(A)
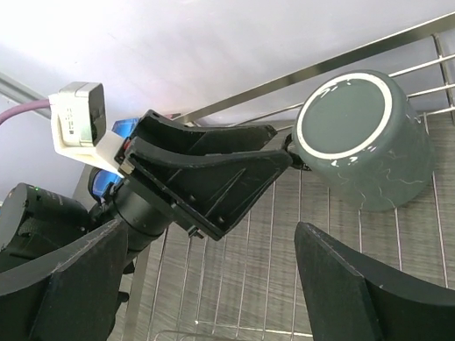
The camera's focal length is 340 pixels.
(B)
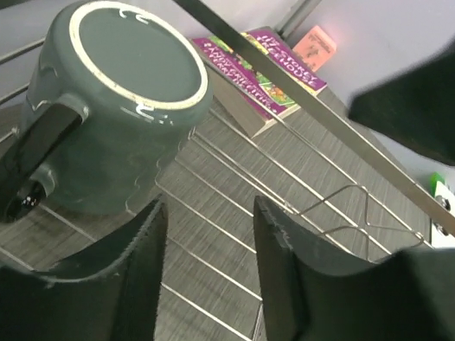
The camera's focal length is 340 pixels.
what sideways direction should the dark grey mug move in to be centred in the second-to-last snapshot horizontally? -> Left.
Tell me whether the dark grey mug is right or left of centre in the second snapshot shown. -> Left.
